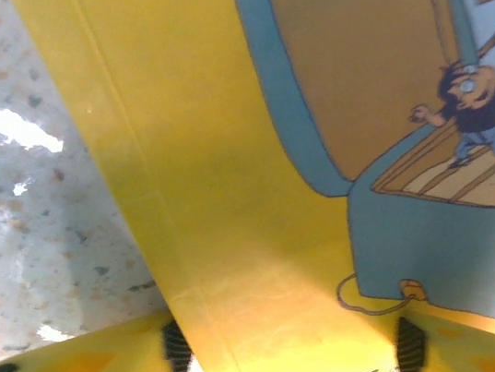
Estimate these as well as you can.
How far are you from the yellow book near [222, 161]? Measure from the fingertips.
4.9 cm
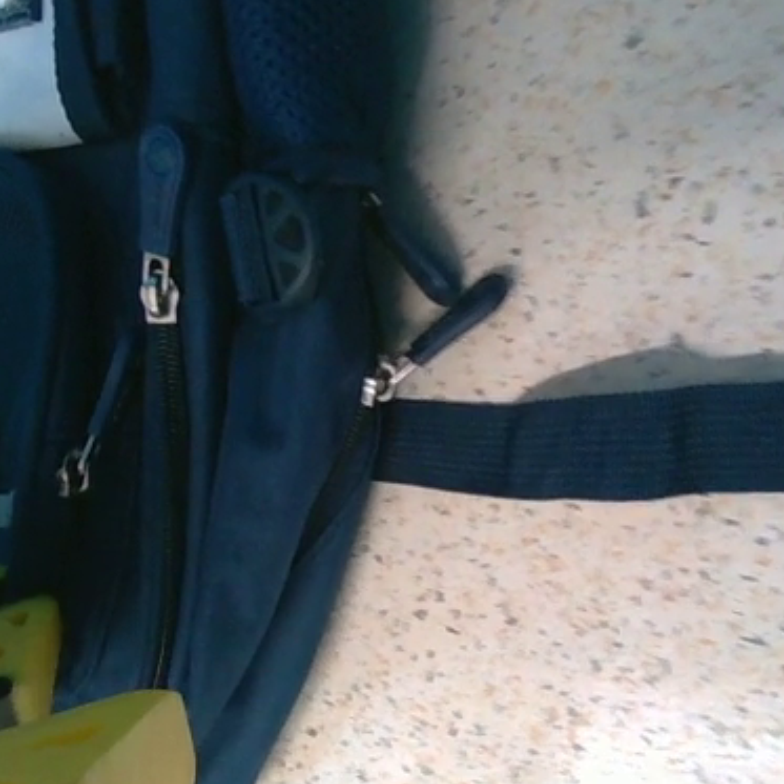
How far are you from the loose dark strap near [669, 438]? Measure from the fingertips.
10.5 cm
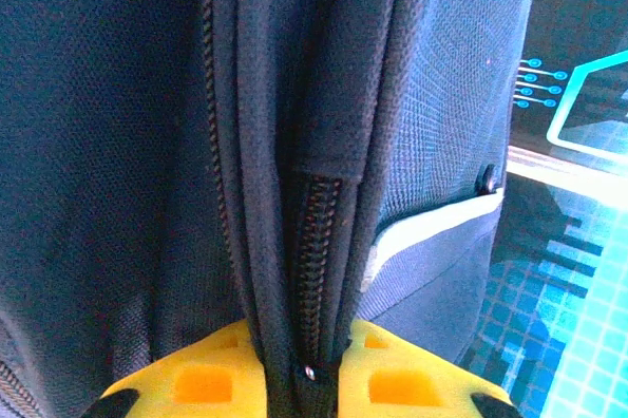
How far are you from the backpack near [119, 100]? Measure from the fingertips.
6.7 cm
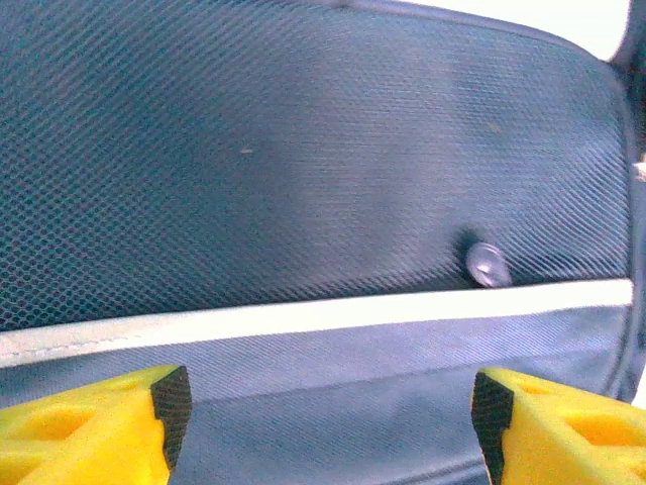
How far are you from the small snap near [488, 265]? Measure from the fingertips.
8.1 cm
